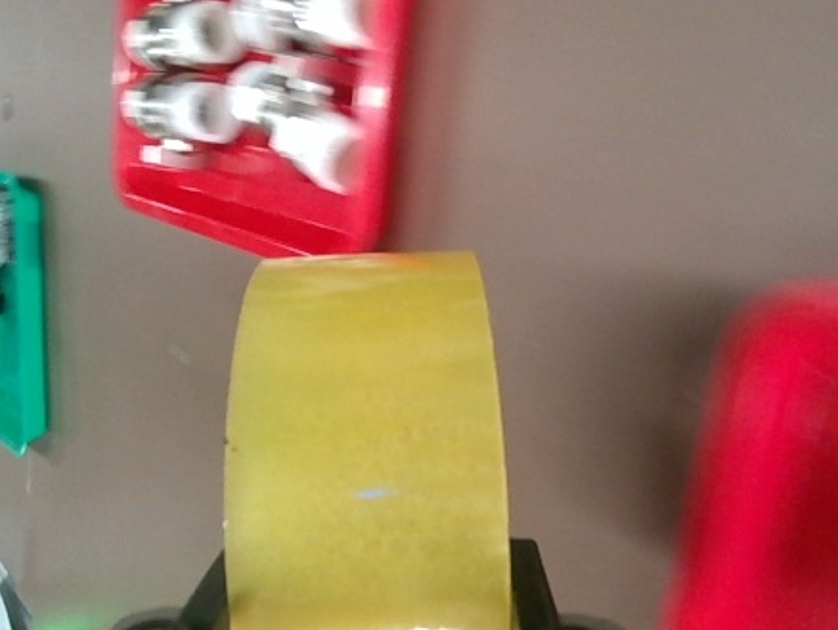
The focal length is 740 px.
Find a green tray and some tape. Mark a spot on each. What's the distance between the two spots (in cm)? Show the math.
Green tray: pixel (0, 347), depth ≈ 95.6 cm
Tape: pixel (366, 514), depth ≈ 12.2 cm
Offset in the image plane ≈ 55.6 cm
Depth offset = 95.6 - 12.2 = 83.4 cm
Total distance = sqrt(offset in the image plane^2 + depth offset^2) = sqrt(55.6^2 + 83.4^2) = 100.2 cm
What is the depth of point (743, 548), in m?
0.289
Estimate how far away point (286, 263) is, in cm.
15.8
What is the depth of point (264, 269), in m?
0.157
